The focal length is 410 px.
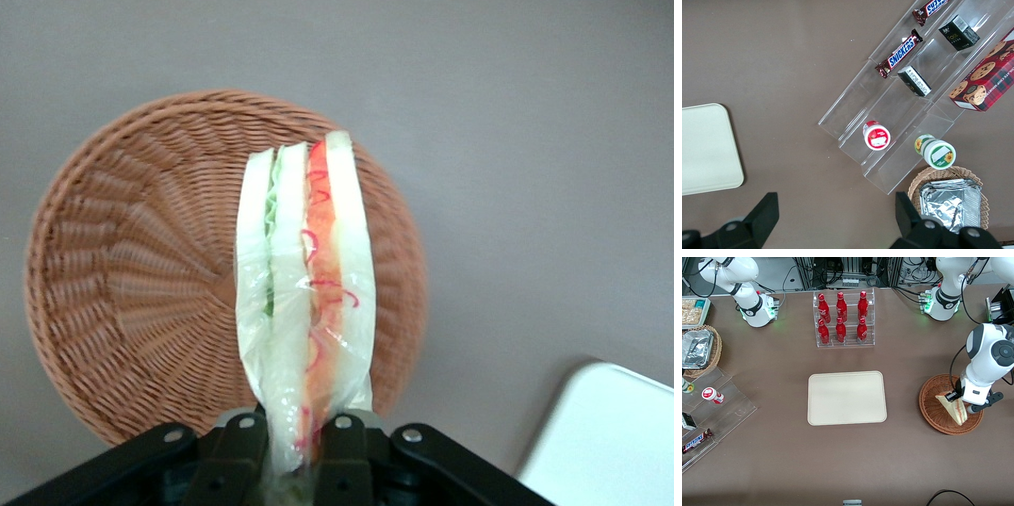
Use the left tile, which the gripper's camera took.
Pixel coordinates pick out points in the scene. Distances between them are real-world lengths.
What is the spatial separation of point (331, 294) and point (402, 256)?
161 millimetres

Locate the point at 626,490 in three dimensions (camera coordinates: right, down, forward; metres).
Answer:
(0.262, 0.215, 0.370)

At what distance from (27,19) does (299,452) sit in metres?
0.40

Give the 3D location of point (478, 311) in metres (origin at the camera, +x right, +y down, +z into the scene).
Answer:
(0.122, 0.051, 0.356)

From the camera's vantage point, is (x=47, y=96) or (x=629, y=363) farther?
(x=629, y=363)

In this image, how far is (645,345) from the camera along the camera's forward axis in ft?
1.18

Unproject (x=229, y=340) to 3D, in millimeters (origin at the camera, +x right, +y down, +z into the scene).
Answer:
(-90, 73, 344)

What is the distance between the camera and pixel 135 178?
321 millimetres

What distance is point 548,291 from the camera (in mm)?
354

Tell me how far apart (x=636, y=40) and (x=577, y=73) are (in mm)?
52

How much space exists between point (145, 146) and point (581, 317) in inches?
15.02

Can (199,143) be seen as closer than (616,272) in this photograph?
Yes

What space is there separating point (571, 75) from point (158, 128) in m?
0.33

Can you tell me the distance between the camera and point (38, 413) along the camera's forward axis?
1.194ft

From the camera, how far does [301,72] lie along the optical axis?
1.099ft

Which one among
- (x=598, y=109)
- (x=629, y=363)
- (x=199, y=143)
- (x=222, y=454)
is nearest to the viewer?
(x=222, y=454)

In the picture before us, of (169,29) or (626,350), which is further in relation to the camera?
(626,350)

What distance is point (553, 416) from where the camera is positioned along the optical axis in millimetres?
362

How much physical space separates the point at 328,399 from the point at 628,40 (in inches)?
15.01

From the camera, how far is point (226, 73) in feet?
1.10

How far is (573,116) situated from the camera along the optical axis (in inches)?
13.34

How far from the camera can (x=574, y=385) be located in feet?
1.17

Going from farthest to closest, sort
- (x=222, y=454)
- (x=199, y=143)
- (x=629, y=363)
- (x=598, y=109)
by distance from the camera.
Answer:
(x=629, y=363), (x=598, y=109), (x=199, y=143), (x=222, y=454)
